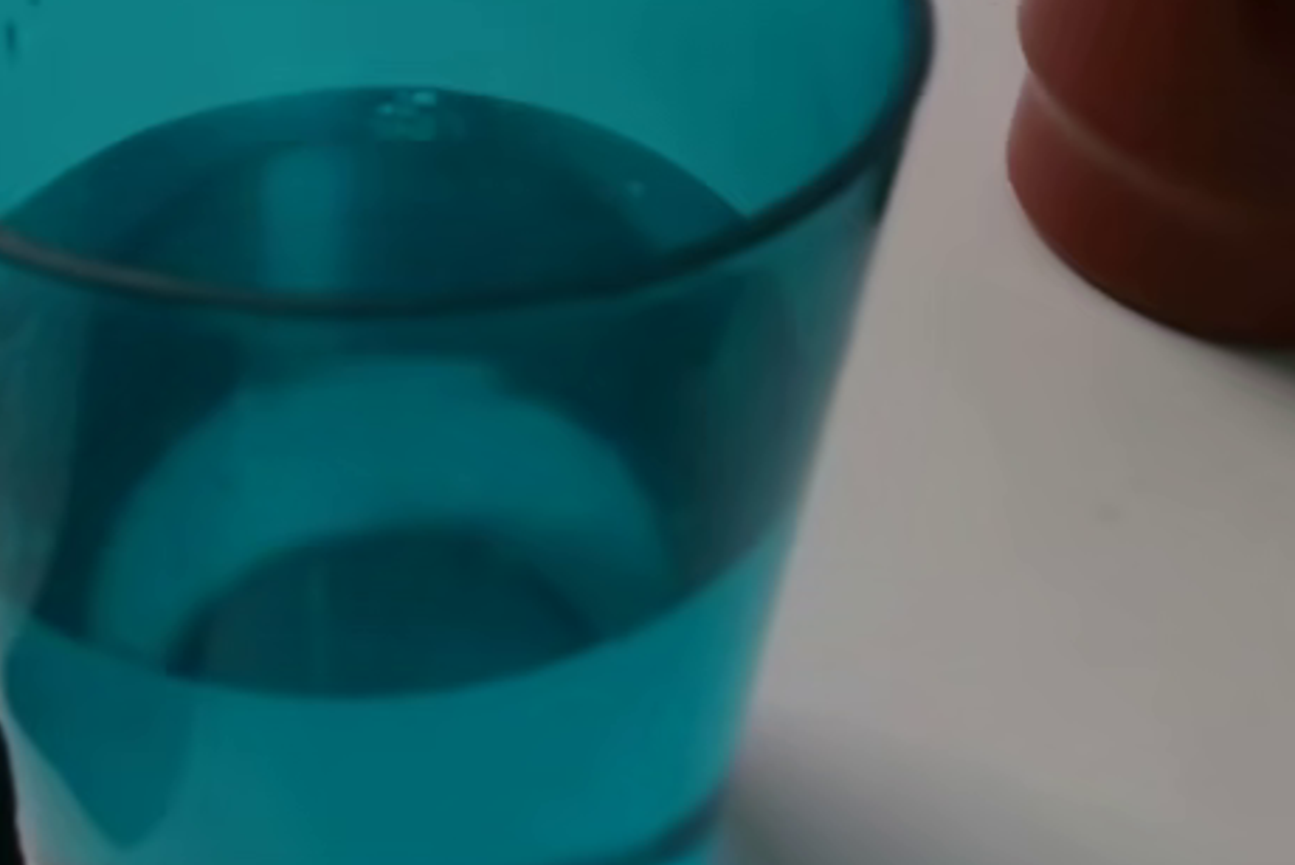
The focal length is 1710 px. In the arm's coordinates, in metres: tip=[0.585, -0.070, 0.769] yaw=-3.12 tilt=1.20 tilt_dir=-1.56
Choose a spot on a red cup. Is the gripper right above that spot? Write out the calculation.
Red cup: at (1265, 139)
Spot straight below the gripper: below the image
Error right in the image ≈ 0.083 m
Error up in the image ≈ 0.107 m
Image right, in the arm's axes = (cos(yaw), sin(yaw)) = (cos(-3.12), sin(-3.12)) = (-1.000, -0.022)
Image up, in the arm's axes = (-sin(yaw), cos(yaw)) = (0.022, -1.000)
Move = error right × image right + error up × image up = 0.083 × (-1.000, -0.022) + 0.107 × (0.022, -1.000) = (-0.081, -0.109) m
Goal = tip + move = (0.585, -0.070) + (-0.081, -0.109) = (0.504, -0.179) m
Length of the move = √((-0.081)² + (-0.109)²) = 0.136 m
Lined up (within 0.02 m)? 0.136 ≥ 0.02, so no
